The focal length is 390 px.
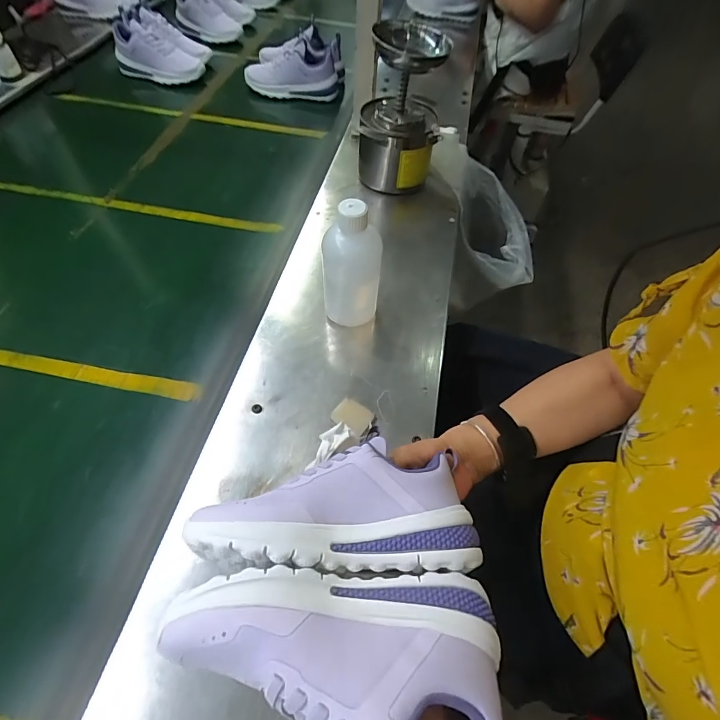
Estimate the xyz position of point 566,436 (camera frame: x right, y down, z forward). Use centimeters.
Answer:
(21.7, 8.0, 41.5)

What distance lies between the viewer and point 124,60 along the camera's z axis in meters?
0.986

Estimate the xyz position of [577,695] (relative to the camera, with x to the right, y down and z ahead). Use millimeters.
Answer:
(198, 306, 359)

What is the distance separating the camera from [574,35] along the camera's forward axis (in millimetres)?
1509

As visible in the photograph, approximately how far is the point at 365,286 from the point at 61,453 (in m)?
0.424

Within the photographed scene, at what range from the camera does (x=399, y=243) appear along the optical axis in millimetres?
733

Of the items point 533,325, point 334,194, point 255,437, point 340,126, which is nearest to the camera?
point 255,437

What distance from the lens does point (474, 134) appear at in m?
1.732

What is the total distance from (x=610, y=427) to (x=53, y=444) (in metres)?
0.643

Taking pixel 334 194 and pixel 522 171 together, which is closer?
pixel 334 194

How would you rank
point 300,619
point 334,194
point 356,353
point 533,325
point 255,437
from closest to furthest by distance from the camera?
point 300,619 → point 255,437 → point 356,353 → point 334,194 → point 533,325

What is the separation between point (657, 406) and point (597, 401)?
0.116m

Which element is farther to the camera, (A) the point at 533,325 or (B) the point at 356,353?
(A) the point at 533,325

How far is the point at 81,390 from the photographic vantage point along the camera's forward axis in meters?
0.530

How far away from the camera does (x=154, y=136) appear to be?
100.9 cm

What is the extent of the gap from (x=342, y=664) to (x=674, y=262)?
2181 millimetres

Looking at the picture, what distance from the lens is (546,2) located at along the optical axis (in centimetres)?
139.3

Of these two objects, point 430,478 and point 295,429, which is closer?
point 430,478

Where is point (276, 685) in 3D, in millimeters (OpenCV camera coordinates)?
(-49, 192, 233)

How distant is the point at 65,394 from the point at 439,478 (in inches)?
19.70

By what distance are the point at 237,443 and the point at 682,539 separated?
413 mm

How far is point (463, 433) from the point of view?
413 mm

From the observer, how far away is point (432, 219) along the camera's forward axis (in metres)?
0.767
